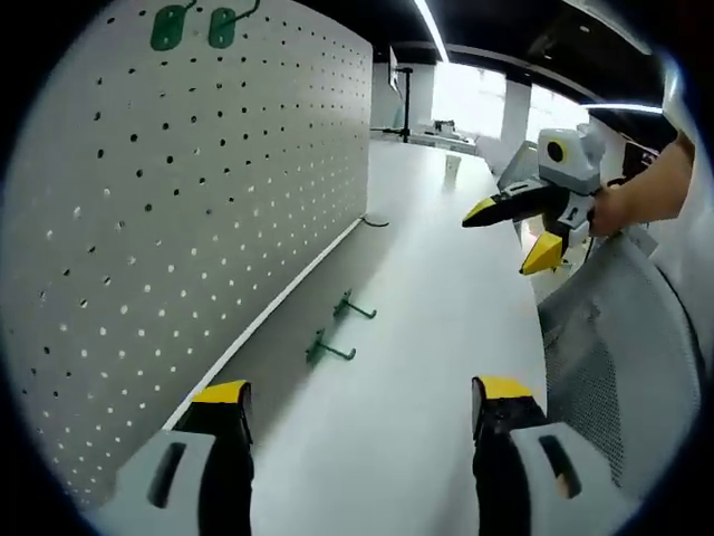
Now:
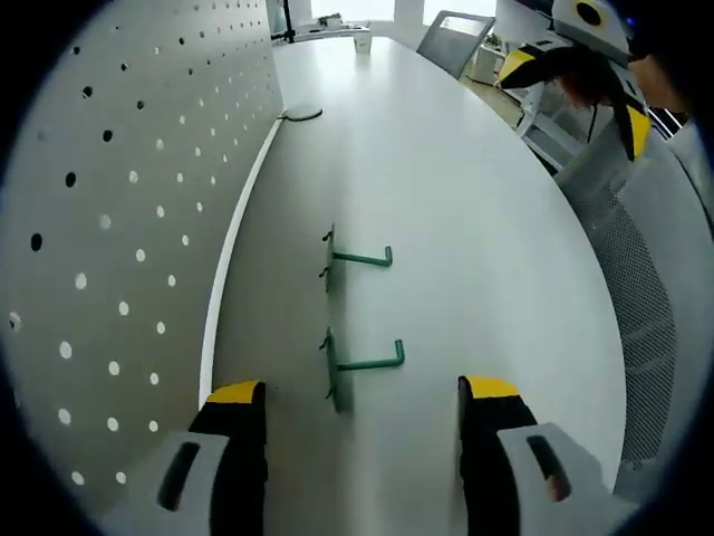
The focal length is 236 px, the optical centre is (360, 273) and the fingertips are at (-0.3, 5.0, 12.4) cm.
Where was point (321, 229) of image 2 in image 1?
[346, 288]
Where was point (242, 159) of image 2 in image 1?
[314, 241]
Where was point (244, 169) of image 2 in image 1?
[312, 251]
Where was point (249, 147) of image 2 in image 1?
[324, 233]
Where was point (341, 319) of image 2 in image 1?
[333, 330]
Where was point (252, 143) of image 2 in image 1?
[333, 231]
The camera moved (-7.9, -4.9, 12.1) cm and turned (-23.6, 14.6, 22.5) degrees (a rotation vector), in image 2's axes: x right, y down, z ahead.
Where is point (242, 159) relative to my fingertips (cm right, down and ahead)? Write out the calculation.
Match in image 1: (314, 241)
Lens distortion: too large to triangulate
Depth by eye ≈ 17.3 cm
Right of the camera ≈ -10.4 cm
Down from the camera ≈ -10.1 cm
Offset = (right, down, depth) − fingertips = (-10.4, -10.1, 17.3) − (-0.3, 5.0, 12.4) = (-10.1, -15.1, 4.9) cm
Between the fingers? no
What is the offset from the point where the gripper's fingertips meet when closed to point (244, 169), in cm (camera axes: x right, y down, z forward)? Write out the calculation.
Match in image 1: (312, 251)
Lens distortion: too large to triangulate
Depth by eye ≈ 18.0 cm
Right of the camera ≈ -10.4 cm
Down from the camera ≈ -9.4 cm
Offset = (right, down, depth) − fingertips = (-10.4, -9.4, 18.0) − (-0.3, 5.0, 12.4) = (-10.1, -14.4, 5.6) cm
Between the fingers? no
